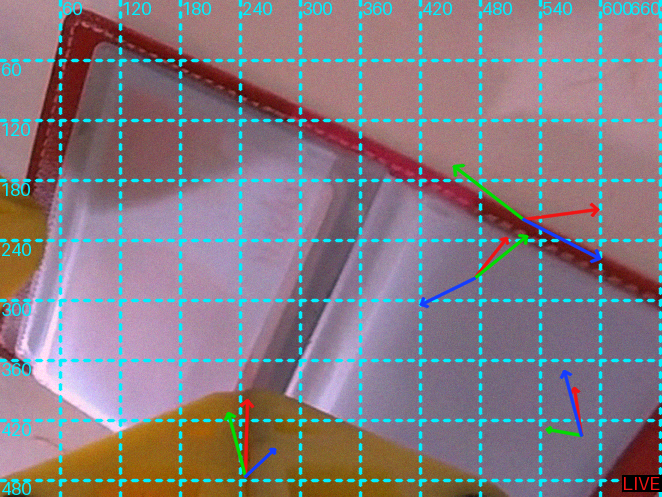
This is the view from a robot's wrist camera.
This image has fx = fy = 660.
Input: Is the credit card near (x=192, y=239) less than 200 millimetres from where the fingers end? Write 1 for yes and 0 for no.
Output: 1
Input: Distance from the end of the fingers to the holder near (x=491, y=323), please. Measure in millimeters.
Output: The straight-line distance between the gripper tips and the holder near (x=491, y=323) is 59 millimetres.
